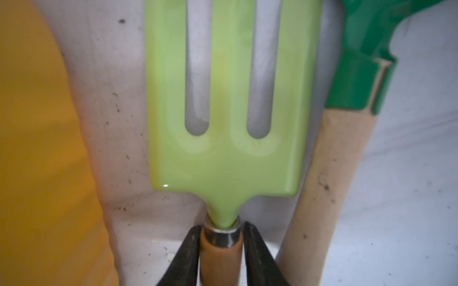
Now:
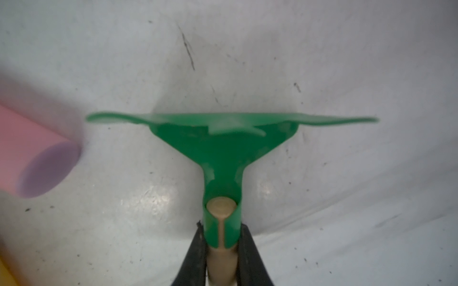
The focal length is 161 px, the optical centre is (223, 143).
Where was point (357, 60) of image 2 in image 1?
out of view
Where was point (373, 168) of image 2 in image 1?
out of view
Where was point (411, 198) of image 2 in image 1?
out of view
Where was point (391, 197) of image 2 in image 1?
out of view
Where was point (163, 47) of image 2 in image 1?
out of view
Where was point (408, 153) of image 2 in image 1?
out of view
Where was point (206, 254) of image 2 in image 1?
on the gripper
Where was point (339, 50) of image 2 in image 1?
out of view
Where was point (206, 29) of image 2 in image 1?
out of view
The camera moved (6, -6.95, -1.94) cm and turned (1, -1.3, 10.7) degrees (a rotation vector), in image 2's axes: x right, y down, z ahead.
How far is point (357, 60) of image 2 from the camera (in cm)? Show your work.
Match in image 1: out of view, so can't triangulate
Depth: about 7.0 cm
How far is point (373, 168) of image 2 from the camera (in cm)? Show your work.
Match in image 1: out of view, so can't triangulate
Depth: about 8.5 cm
